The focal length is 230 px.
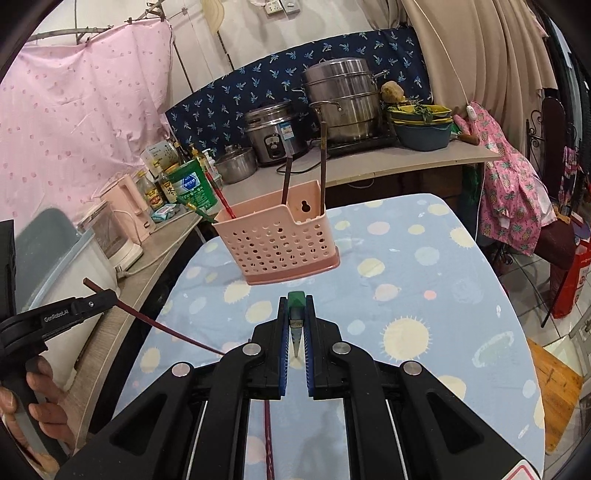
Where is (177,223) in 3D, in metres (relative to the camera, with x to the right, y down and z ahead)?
(-0.413, -0.086, 0.710)

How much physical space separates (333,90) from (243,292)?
2.322 feet

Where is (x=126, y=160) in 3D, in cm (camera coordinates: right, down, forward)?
(-80.7, -41.8, 80.2)

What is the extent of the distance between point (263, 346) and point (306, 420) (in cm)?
21.1

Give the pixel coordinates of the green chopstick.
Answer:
[296,300]

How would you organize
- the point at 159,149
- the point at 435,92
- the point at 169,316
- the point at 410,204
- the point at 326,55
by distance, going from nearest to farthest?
the point at 169,316, the point at 410,204, the point at 435,92, the point at 326,55, the point at 159,149

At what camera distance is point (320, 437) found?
191 mm

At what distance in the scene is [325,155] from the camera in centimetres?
29.4

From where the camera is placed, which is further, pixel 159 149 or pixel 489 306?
pixel 159 149

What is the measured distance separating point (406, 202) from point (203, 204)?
2.123 feet

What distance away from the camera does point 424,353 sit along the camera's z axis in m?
0.228

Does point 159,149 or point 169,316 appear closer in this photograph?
point 169,316

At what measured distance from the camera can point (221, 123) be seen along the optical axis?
1086 mm

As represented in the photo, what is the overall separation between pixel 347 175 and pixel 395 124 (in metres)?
0.293

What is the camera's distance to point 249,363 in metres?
0.069

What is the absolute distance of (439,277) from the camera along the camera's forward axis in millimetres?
304

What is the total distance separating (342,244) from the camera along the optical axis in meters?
0.450

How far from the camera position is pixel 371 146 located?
75.8 cm
